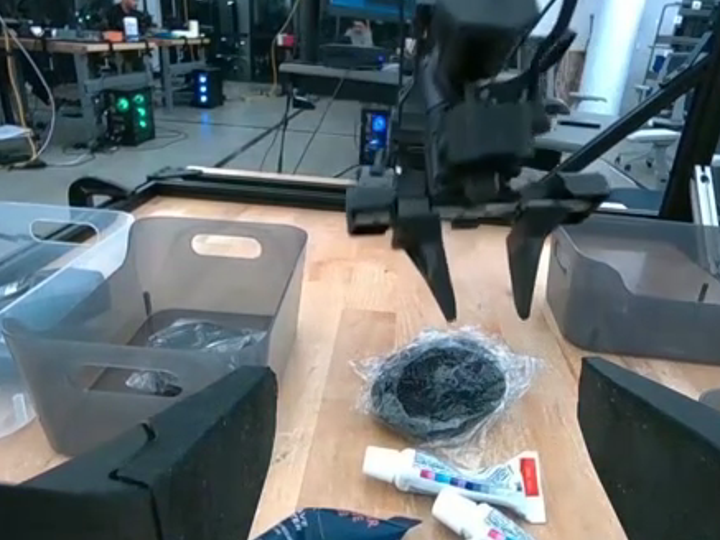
> From where this photo was taken, how far away is pixel (633, 316)? Answer in cm. Leave out the unit.
42.7
> Depth-wise, pixel (580, 206) or pixel (70, 69): which comes first?
pixel (580, 206)
> Which is farther away in this picture, pixel (455, 7) or pixel (378, 369)?
pixel (378, 369)
> Pixel (384, 277) or pixel (17, 86), which one's closer?
pixel (384, 277)
> How long would a straight line from pixel (580, 206) to pixel (17, 86) be? Answer in cm. Leave out the unit.
419.7
> How much is the distance from pixel (455, 7) to pixel (384, 277)? Answer in cm. Leave out the unit.
31.0
> how far pixel (633, 316) from pixel (70, 69)
Answer in cm. Leave out the unit.
416.2
